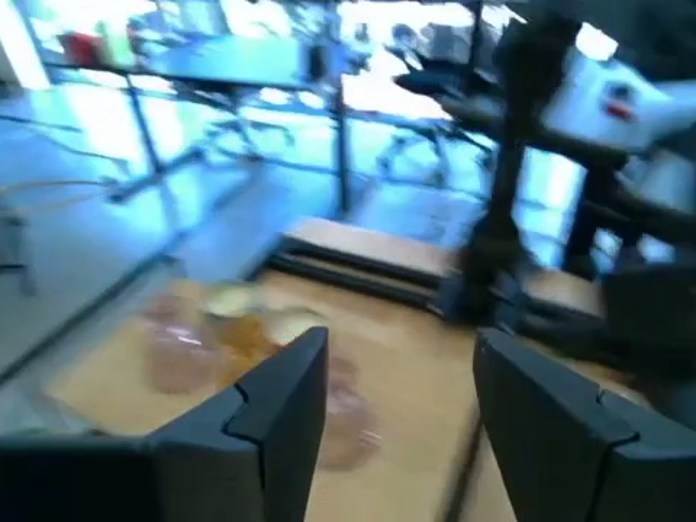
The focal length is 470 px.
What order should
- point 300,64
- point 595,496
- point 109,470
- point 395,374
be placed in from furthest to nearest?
point 300,64 > point 395,374 > point 595,496 > point 109,470

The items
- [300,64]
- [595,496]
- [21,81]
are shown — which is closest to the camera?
[595,496]

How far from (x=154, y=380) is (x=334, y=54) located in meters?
1.854

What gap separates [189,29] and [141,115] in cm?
62.3

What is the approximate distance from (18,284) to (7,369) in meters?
0.591

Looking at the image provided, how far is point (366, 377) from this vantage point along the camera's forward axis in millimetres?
463

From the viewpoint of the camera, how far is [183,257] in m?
2.367

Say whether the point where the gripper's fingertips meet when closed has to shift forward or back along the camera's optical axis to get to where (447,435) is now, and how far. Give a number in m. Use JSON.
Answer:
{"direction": "forward", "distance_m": 0.298}

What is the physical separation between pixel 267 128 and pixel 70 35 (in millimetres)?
1357

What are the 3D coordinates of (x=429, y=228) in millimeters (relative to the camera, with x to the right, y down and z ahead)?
(431, -171, 2465)

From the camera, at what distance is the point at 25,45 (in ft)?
12.472

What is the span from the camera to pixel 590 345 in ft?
2.142

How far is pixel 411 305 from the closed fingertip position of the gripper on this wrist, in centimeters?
65.8

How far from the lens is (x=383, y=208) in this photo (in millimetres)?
2652

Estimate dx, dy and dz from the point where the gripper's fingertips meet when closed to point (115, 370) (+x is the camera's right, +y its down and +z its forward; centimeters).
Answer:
(-24.8, 9.1, 36.7)

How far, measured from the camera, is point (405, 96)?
310.7 cm

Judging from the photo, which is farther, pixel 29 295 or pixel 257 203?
pixel 257 203

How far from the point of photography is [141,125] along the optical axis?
8.925ft

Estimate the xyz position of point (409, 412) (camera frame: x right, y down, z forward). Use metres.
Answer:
(0.057, 0.139, 0.428)

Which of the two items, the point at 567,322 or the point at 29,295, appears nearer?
the point at 567,322

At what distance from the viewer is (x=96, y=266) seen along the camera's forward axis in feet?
7.782

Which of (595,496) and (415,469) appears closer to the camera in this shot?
(595,496)

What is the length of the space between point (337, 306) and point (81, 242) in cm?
228.0

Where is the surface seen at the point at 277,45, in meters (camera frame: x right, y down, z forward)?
(-0.371, -1.139, 2.491)

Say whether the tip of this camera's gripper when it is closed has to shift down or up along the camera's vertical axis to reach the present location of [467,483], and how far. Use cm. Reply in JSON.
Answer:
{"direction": "down", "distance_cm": 15.9}

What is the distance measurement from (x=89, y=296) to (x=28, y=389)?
0.526 meters

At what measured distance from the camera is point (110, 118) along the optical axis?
3709 mm
